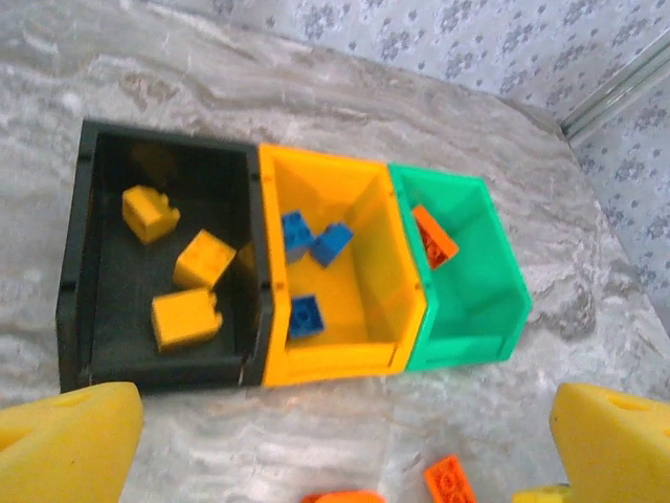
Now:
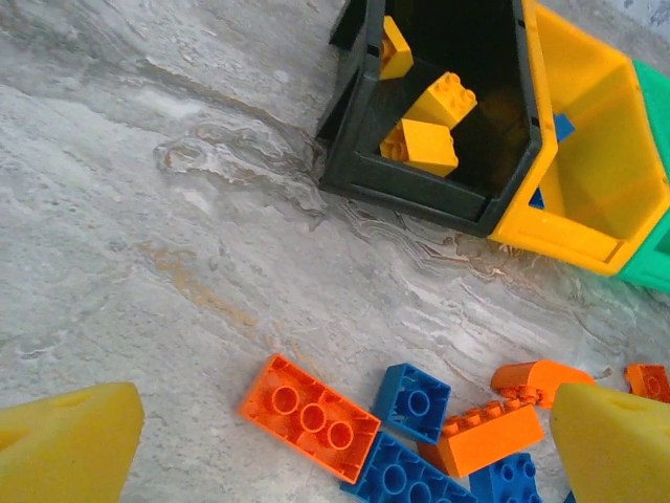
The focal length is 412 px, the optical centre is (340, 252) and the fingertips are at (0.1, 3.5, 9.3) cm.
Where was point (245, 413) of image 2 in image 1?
out of view
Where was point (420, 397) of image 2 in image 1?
out of view
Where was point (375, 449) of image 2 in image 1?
out of view
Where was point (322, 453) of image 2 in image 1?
out of view
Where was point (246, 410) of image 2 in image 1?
out of view
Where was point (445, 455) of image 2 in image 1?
out of view
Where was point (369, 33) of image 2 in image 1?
[64, 267]
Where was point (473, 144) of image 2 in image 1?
[239, 292]
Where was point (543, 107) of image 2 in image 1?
[275, 266]
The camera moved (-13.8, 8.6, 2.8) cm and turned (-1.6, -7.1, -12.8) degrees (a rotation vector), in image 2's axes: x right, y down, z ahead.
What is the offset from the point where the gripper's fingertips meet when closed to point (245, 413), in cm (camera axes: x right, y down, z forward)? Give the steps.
In image 1: out of view, so can't triangulate
Estimated depth ~ 18.6 cm
Right of the camera = (x - centre x) * depth / focal length = (245 - 340) * 18.6 / 412 = -4.3 cm
Down from the camera = (y - centre y) * depth / focal length = (413 - 252) * 18.6 / 412 = 7.3 cm
From the fingertips = (right, down, depth) - fingertips = (-4.3, 7.3, 18.6) - (0.1, 3.5, 9.3) = (-4.4, 3.8, 9.3) cm
Between the fingers? no
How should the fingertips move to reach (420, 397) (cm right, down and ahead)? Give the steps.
In image 1: out of view, so can't triangulate
Estimated depth ~ 22.1 cm
Right of the camera = (x - centre x) * depth / focal length = (420 - 340) * 22.1 / 412 = 4.3 cm
Down from the camera = (y - centre y) * depth / focal length = (397 - 252) * 22.1 / 412 = 7.8 cm
From the fingertips = (right, down, depth) - fingertips = (4.3, 7.8, 22.1) - (0.1, 3.5, 9.3) = (4.2, 4.3, 12.8) cm
Between the fingers? no
